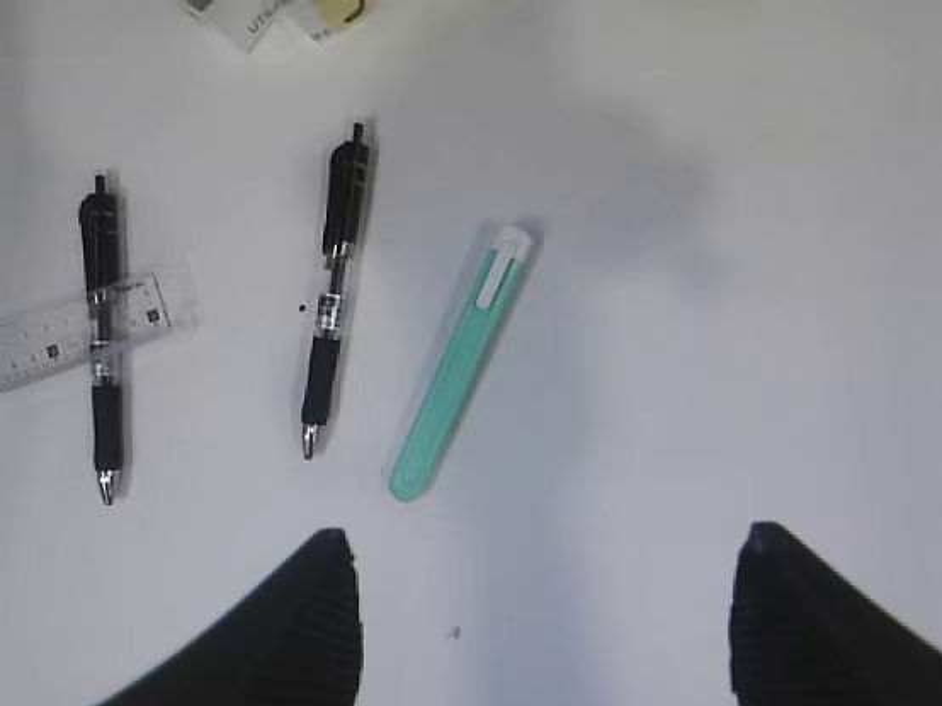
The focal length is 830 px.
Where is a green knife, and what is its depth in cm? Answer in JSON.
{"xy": [461, 364], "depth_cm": 35.5}
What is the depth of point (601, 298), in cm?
35.8
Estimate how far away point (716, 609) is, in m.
0.354
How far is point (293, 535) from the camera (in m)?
0.377
